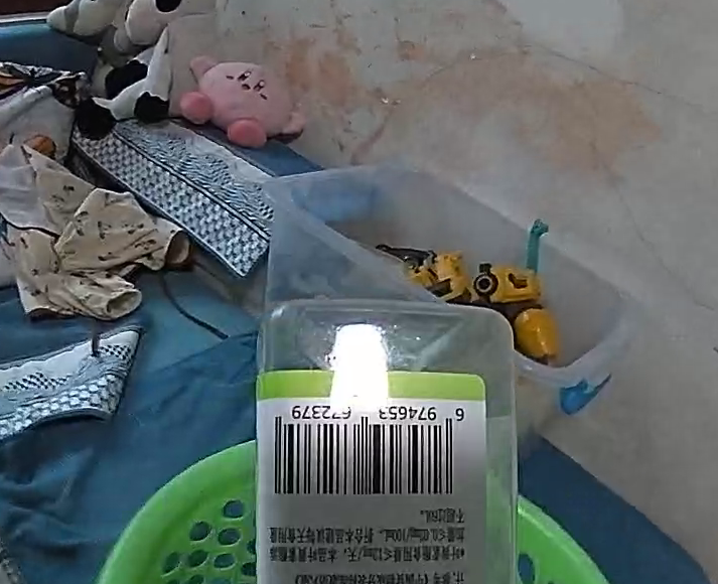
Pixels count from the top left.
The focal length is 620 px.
Taking depth into account, the spot at pixel <172, 122> and the spot at pixel <200, 349> are 466 mm apart.
The depth of the spot at pixel <608, 259> is 804 mm.
In camera coordinates, the spot at pixel <36, 82> has a depth of 1000 mm.
Comparing how far the spot at pixel <172, 122> and the spot at pixel <167, 347> are from the camera, the farther is the spot at pixel <172, 122>.
Measured from the camera, the spot at pixel <258, 28> is 1121 mm away.
